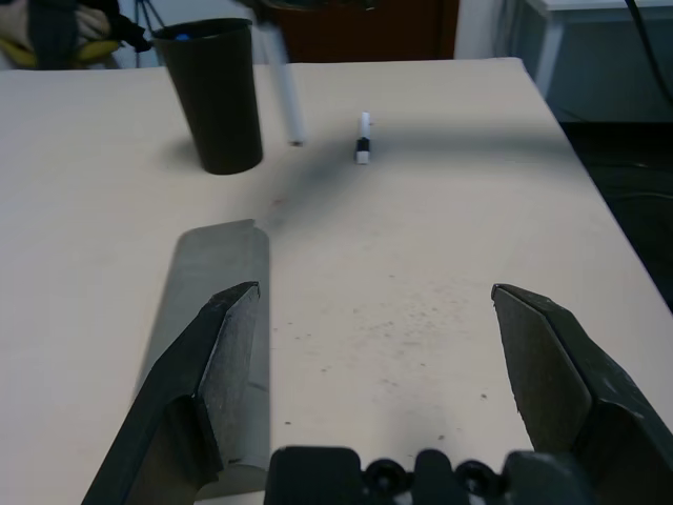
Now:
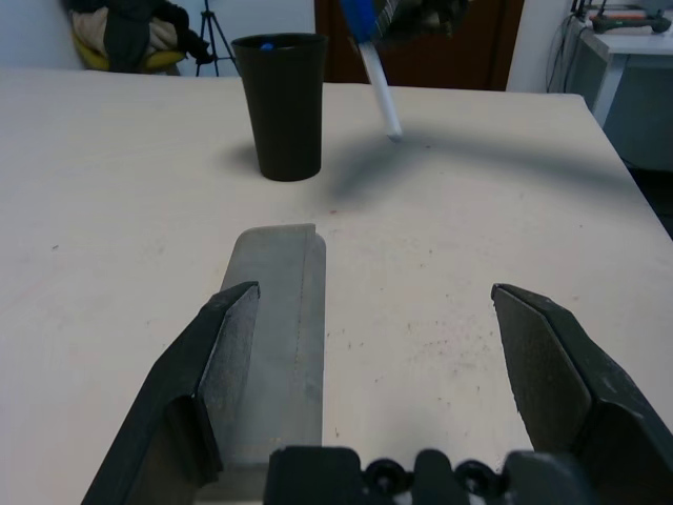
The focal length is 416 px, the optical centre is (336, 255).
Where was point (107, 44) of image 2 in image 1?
[32, 37]
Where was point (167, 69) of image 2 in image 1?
[103, 60]
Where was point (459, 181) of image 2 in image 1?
[402, 157]
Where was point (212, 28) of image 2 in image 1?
[148, 13]
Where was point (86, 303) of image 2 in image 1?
[24, 326]
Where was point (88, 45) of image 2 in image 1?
[11, 40]
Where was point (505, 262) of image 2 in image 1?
[447, 236]
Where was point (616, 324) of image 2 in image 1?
[552, 287]
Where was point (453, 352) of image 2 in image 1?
[399, 333]
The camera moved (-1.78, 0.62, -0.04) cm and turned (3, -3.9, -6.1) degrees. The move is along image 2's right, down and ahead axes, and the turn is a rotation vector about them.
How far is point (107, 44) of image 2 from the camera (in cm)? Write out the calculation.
Same point in image 1: (32, 37)
Lens distortion: small
Without the rotation = (32, 37) rotated by (-3, 3.9, 6.1) degrees = (102, 45)
Parallax in x = 102 − 107 = -5 px, too small to triangulate
Estimated depth ≈ 133.9 cm
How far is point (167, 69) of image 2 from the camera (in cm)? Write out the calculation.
Same point in image 1: (103, 60)
Lens distortion: small
Without the rotation = (103, 60) rotated by (-3, 3.9, 6.1) degrees = (163, 71)
Parallax in x = 163 − 167 = -4 px, too small to triangulate
Estimated depth ≈ 156.4 cm
